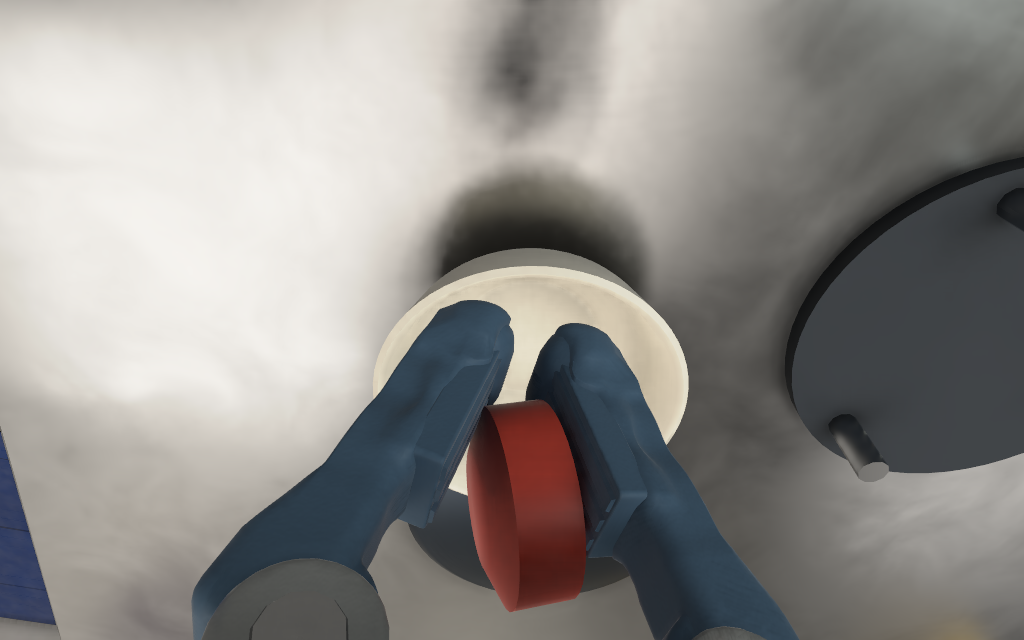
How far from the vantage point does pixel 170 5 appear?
182mm

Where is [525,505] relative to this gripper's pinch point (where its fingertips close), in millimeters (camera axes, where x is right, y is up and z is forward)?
(0, -22, -30)

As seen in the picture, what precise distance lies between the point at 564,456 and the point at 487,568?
0.025m

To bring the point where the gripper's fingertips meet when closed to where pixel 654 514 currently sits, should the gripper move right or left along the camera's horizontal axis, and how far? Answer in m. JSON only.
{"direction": "right", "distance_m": 0.019}

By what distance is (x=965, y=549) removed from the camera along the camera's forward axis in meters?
0.323

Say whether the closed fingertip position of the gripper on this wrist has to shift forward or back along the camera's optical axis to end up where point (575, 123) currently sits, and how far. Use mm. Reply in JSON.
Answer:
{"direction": "forward", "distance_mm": 77}

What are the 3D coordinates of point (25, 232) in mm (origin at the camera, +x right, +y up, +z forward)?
(-185, 33, 225)

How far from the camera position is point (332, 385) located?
0.265 metres

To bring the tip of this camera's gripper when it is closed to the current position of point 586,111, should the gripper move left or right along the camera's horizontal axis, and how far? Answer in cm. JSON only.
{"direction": "right", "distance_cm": 2.3}

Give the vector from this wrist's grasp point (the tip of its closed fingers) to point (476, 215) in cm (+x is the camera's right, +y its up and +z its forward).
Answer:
(-1.5, 4.6, 9.6)

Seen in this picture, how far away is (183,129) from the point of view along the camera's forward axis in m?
0.203

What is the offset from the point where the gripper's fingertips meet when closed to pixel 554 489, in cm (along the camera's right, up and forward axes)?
(0.5, -2.0, -2.9)

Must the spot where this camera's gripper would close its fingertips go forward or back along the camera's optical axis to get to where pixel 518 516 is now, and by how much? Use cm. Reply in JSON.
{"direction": "back", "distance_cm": 3.1}

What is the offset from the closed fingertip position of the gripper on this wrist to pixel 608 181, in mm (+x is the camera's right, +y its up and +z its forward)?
(33, 57, 88)

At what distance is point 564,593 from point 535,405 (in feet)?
0.103

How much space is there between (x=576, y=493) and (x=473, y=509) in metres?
0.027

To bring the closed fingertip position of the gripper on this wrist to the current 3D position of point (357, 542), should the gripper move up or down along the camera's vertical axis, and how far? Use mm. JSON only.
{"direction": "down", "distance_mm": 20}

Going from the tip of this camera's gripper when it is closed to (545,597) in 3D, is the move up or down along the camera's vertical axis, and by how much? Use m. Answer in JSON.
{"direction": "down", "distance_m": 0.038}

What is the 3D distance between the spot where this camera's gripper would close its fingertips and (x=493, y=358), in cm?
1.8

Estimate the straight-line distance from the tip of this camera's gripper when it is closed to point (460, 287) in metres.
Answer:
0.063
